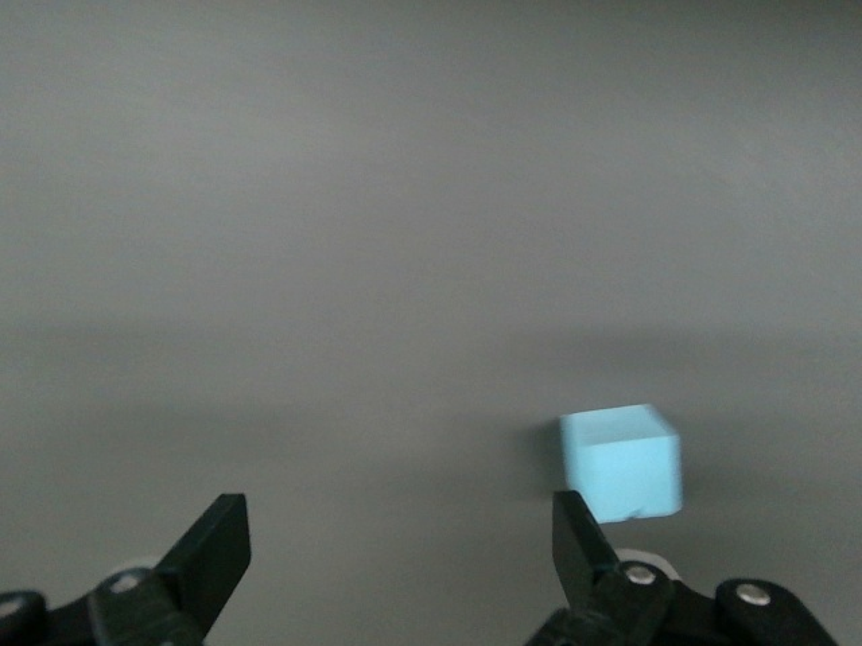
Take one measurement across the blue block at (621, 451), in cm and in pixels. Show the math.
Real size ≈ 7.9 cm
Edges: (616, 407), (629, 517)
Apparent size = √((629 - 616)² + (517 - 407)²) = 111 px
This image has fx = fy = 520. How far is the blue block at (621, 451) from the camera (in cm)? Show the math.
Depth = focal length × real size / apparent size = 520 × 7.9 / 111 = 37.0 cm
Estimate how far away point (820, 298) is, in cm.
38.5
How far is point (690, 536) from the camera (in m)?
0.426
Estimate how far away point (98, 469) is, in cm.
42.6
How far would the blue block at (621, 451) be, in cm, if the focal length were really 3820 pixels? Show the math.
Depth = focal length × real size / apparent size = 3820 × 7.9 / 111 = 271.9 cm
